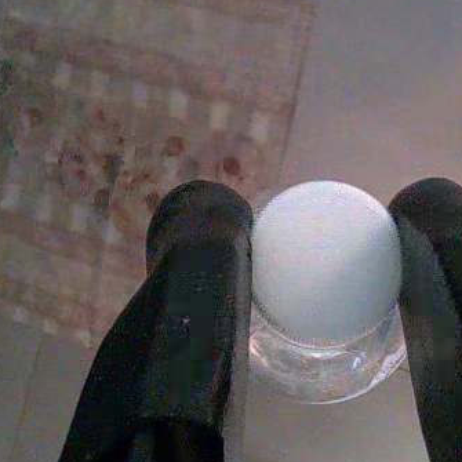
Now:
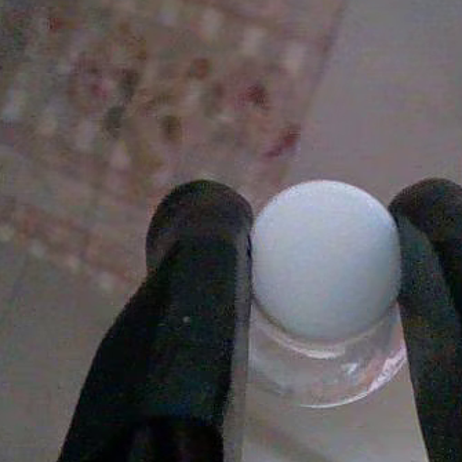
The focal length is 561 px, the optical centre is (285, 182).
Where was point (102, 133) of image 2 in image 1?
[93, 214]
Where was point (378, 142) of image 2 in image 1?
hidden
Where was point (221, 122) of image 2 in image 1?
hidden
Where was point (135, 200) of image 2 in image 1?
[131, 273]
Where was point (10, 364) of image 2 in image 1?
[40, 433]
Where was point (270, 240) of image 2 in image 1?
moved
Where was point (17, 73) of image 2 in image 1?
[9, 168]
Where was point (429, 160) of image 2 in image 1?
hidden
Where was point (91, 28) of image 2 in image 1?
[70, 119]
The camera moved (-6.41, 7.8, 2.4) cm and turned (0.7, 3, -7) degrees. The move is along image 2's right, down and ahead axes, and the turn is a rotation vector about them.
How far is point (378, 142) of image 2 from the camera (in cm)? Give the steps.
Same point in image 1: hidden, so can't triangulate
Estimated depth ~ 61.5 cm
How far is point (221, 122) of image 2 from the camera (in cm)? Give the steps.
Same point in image 1: hidden, so can't triangulate
Estimated depth ~ 64.6 cm
